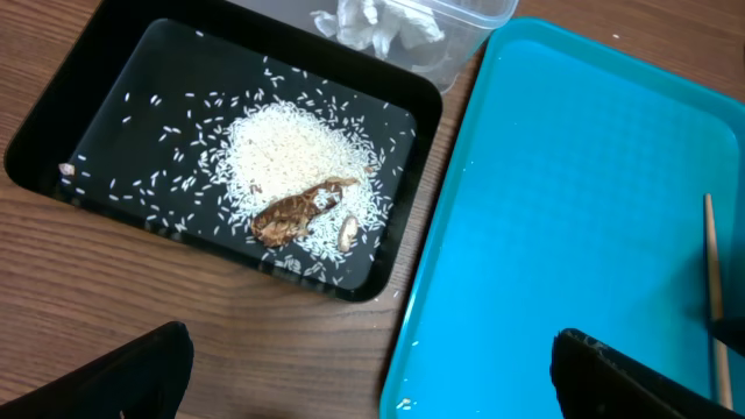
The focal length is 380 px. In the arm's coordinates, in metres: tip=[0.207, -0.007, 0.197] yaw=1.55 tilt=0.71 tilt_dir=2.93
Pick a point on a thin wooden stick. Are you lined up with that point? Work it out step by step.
Thin wooden stick: pixel (712, 254)
Spot straight below the gripper: (328, 314)
Offset right in the picture ≈ 0.357 m
Offset up in the picture ≈ 0.056 m
Picture right, in the arm's axes = (cos(yaw), sin(yaw)) = (cos(1.55), sin(1.55)) = (0.021, 1.000)
Picture up, in the arm's axes = (-sin(yaw), cos(yaw)) = (-1.000, 0.021)
Move = offset right × picture right + offset up × picture up = 0.357 × (0.021, 1.000) + 0.056 × (-1.000, 0.021) = (-0.049, 0.358) m
New position = tip + move = (0.207, -0.007) + (-0.049, 0.358) = (0.158, 0.351) m
Distance to move = √((-0.049)² + 0.358²) = 0.361 m
Lined up (within 0.02 m)? 0.361 ≥ 0.02, so no
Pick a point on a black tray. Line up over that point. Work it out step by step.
Black tray: pixel (167, 48)
Spot straight below the gripper: (328, 314)
Offset right in the picture ≈ -0.144 m
Offset up in the picture ≈ 0.216 m
Picture right, in the arm's axes = (cos(yaw), sin(yaw)) = (cos(1.55), sin(1.55)) = (0.021, 1.000)
Picture up, in the arm's axes = (-sin(yaw), cos(yaw)) = (-1.000, 0.021)
Move = offset right × picture right + offset up × picture up = -0.144 × (0.021, 1.000) + 0.216 × (-1.000, 0.021) = (-0.219, -0.139) m
New position = tip + move = (0.207, -0.007) + (-0.219, -0.139) = (-0.012, -0.146) m
Distance to move = √((-0.219)² + (-0.139)²) = 0.259 m
Lined up to begin with (within 0.02 m)? 0.259 ≥ 0.02, so no
